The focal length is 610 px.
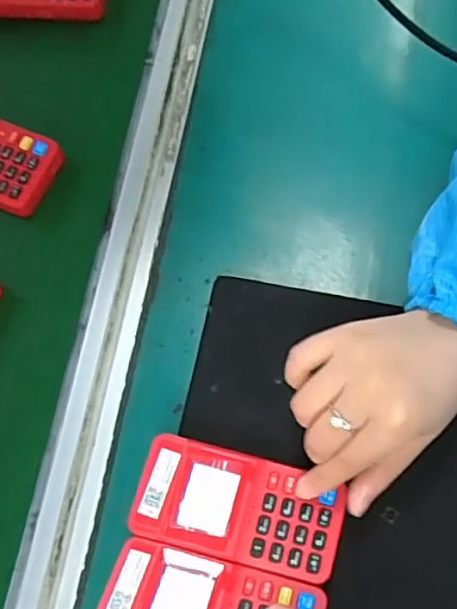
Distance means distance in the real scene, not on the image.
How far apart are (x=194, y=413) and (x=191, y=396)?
0.01 metres

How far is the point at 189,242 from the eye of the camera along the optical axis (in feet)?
1.47

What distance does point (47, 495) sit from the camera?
39.8 cm

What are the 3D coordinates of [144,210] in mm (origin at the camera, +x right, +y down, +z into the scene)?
(-62, -69, 467)

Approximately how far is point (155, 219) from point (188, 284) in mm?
59

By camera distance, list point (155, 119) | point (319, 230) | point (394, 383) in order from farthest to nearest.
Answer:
1. point (155, 119)
2. point (319, 230)
3. point (394, 383)

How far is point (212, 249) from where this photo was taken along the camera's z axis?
443mm

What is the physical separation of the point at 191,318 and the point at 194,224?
72 mm

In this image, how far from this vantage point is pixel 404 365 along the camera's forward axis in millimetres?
310

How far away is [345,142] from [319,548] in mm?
299

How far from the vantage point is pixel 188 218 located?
457 millimetres

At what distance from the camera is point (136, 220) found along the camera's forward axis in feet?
1.52

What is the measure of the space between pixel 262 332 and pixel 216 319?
32 millimetres

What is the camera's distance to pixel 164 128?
0.49 metres

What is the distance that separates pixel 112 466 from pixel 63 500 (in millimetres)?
37

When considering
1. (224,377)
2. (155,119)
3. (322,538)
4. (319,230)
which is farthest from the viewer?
(155,119)

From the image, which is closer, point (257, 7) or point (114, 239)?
point (114, 239)

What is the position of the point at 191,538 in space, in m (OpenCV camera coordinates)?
(-0.021, 0.136, 0.346)

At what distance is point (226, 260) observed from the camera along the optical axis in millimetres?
439

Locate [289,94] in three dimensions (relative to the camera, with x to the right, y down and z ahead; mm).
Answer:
(49, -164, 491)

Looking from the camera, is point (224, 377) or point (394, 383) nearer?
point (394, 383)

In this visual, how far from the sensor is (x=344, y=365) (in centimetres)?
31.8

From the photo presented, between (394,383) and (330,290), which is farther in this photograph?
(330,290)
